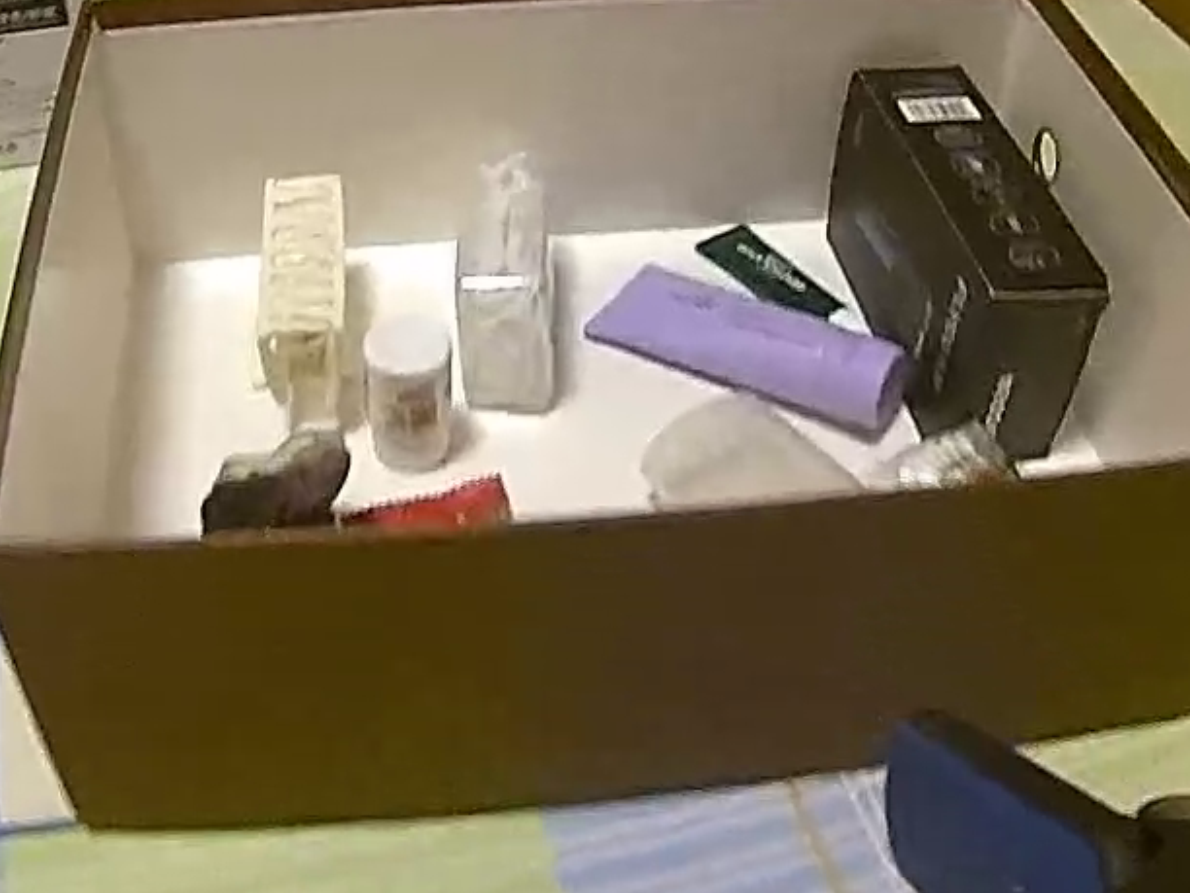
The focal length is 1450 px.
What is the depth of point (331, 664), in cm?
32.6
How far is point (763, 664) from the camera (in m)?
0.340
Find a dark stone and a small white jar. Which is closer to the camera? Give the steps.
Dark stone: at (273, 489), depth: about 40.2 cm
Small white jar: at (409, 392), depth: about 44.5 cm
Depths: 40.2 < 44.5
Closer to the camera: dark stone
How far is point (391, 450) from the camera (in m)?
0.465
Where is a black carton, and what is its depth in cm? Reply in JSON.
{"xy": [973, 246], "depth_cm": 42.3}
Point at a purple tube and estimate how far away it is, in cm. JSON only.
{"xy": [749, 343], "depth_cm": 48.4}
